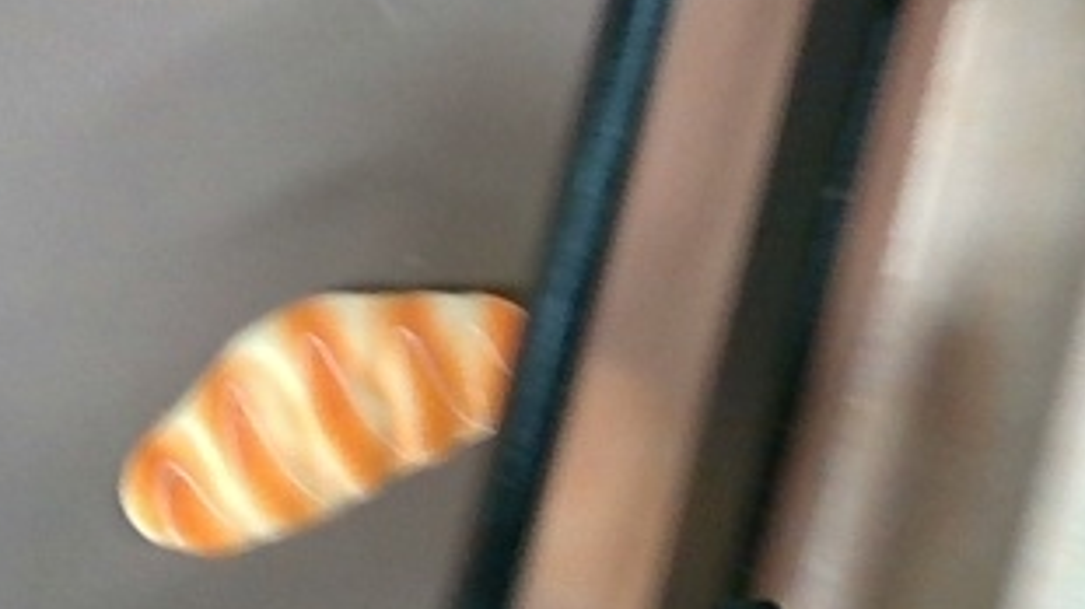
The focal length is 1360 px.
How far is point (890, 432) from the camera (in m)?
0.158
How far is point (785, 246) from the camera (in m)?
0.175
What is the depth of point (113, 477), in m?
0.421
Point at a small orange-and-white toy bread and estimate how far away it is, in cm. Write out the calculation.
Position in the image: (316, 418)
Edge pixels: (274, 311), (367, 499)
Size in the image = sqrt((367 - 274)**2 + (499 - 311)**2) = 210 px
True size ~ 6.2 cm
Depth = focal length * true size / size in the image = 1360 * 6.2 / 210 = 40.2 cm
